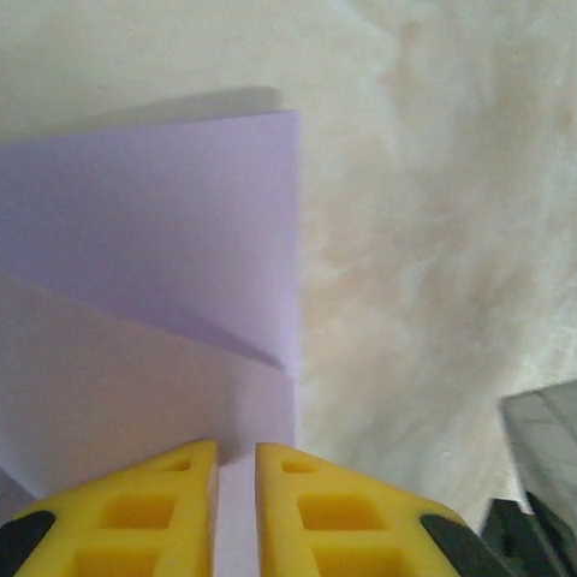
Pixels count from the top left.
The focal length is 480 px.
How far does the pale lavender paper at pixel [162, 227] sit to either side of the jaws, in mm? -> left 13 mm
Give me the depth of the pale lavender paper at pixel [162, 227]. Give it in mm. -> 81 mm
